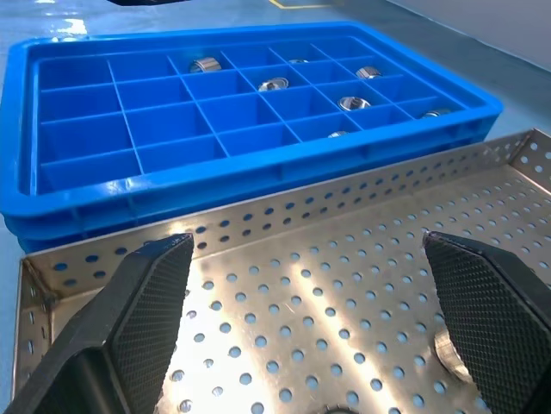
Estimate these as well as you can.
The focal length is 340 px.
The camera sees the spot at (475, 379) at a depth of 77 millimetres.
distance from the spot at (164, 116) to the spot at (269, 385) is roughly 220 millimetres
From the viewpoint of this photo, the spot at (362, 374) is 186 millimetres away.
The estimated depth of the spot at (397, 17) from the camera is 814 millimetres.
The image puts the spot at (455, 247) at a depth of 85 millimetres.
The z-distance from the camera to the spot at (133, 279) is 68 millimetres.
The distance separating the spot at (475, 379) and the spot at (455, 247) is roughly 30 millimetres.
